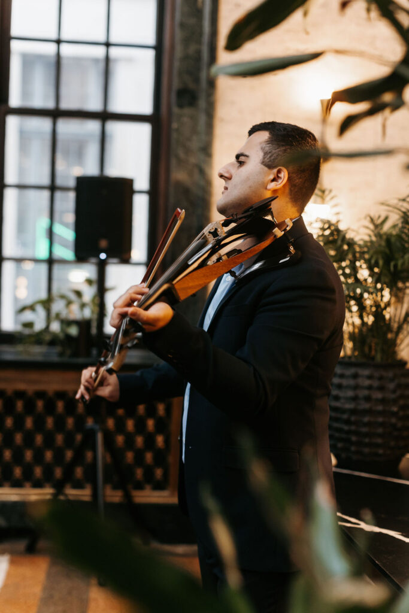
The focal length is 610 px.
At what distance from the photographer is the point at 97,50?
149 inches

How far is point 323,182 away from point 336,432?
1.61 meters

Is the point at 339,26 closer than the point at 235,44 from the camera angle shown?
No

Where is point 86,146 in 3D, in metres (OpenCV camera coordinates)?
(-0.74, -1.01, 3.83)

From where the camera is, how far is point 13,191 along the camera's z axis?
12.4ft

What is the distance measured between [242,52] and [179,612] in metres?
3.59

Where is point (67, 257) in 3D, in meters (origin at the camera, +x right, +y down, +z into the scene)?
(-0.86, -0.30, 3.81)

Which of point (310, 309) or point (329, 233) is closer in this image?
point (310, 309)

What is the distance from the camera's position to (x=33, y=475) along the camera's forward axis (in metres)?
3.40

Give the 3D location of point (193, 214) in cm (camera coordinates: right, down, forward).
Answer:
(-6, -54, 355)

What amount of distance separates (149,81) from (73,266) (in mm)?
1265

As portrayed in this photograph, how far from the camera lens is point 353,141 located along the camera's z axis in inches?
140

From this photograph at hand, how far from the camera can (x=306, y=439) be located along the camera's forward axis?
1272 mm

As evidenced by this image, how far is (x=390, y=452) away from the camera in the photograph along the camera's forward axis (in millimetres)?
2523

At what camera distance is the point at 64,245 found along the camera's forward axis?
380 centimetres

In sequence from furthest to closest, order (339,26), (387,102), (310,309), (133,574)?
(339,26) > (310,309) > (387,102) > (133,574)

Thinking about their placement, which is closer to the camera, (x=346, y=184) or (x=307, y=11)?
(x=307, y=11)

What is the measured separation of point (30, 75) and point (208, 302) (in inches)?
113

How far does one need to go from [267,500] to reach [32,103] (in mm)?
3924

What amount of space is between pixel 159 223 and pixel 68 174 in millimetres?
656

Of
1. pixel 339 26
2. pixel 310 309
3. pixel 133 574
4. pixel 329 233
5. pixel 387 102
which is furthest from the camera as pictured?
pixel 339 26

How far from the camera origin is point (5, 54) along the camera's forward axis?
12.3ft

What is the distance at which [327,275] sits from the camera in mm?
1228
